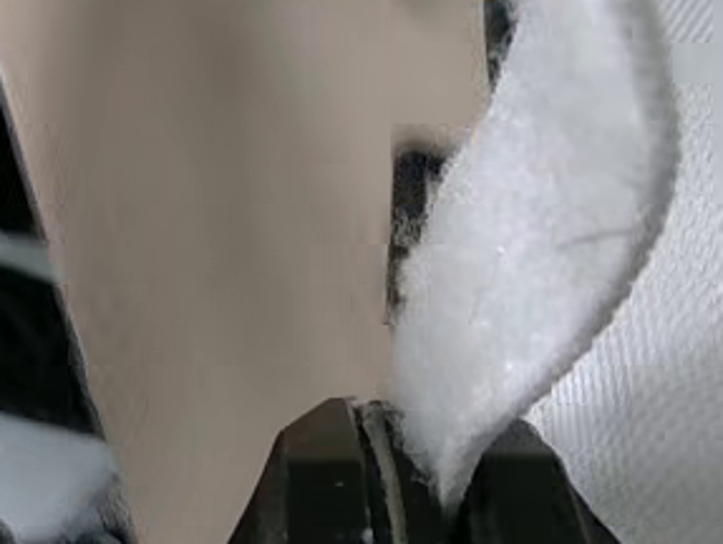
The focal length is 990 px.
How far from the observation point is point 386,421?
7.8 centimetres

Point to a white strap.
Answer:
[578, 200]

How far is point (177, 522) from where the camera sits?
0.237 m

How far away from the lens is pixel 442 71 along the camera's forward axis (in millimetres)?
197

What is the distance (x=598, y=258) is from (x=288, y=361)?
0.161 m

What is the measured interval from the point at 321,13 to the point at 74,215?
0.103 meters

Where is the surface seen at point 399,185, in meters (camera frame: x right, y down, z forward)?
(0.007, -0.017, 0.202)

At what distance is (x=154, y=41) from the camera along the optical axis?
259mm

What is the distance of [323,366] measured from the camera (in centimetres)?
21.2

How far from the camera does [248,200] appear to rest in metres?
0.230

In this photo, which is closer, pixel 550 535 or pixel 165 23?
pixel 550 535

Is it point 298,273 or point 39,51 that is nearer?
point 298,273

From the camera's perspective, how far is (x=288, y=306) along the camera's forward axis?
220mm

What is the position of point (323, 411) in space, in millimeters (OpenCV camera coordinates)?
(-3, 11, 76)

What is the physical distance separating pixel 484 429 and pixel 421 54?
0.142 metres

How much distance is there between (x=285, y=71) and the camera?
0.741 feet

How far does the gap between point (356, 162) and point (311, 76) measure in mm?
25
